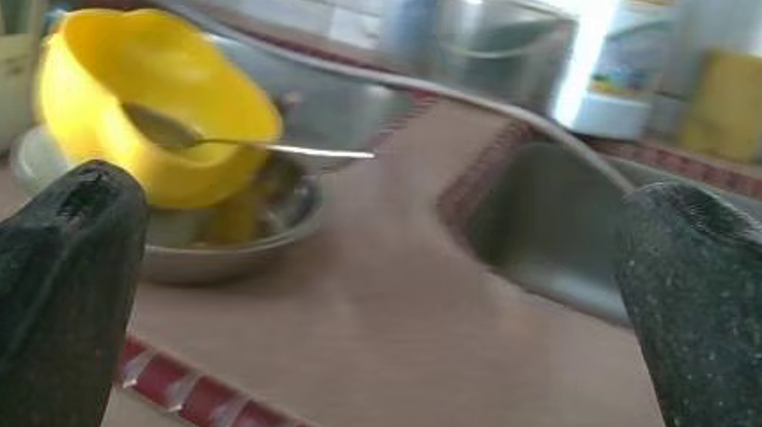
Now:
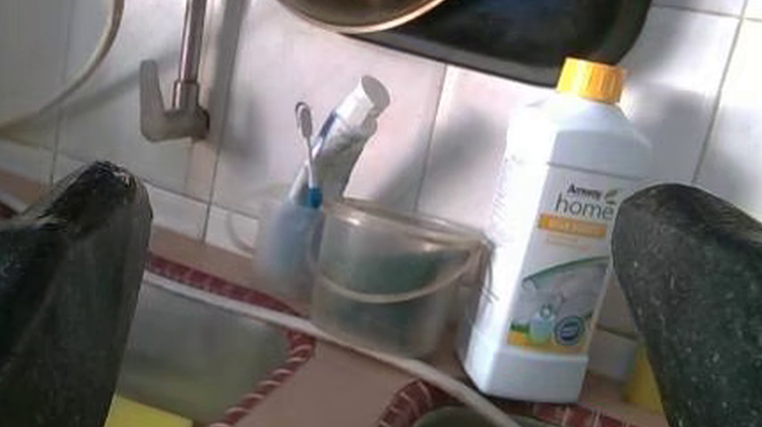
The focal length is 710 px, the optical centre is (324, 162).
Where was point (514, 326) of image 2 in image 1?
[597, 77]
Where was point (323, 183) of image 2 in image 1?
out of view
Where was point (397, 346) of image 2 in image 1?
[501, 95]
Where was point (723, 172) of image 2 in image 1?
out of view
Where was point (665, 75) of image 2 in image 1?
out of view
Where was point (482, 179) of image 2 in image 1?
out of view
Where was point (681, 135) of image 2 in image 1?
out of view
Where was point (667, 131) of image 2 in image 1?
out of view
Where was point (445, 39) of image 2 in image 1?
out of view
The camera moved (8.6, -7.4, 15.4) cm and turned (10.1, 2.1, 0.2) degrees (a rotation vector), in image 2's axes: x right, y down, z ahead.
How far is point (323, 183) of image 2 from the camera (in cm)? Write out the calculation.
Match in image 1: out of view, so can't triangulate
Estimated depth: about 54.7 cm
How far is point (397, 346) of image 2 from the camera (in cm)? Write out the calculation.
Match in image 1: (501, 95)
Lens distortion: small
Corrected for the turn = (501, 95) rotated by (-10.1, -2.1, -0.2) degrees = (473, 220)
Disparity in y = 220 - 346 = -126 px
Pixels from centre = 220 - 162 = 58 px
Depth = (focal length * move down - pixels from centre * move ahead) / disparity = (710 * (-7.4) - 58 * 15.4) / (-126) = (-5254 - 893.2) / (-126) = -6147.2 / (-126) = 48.8 cm
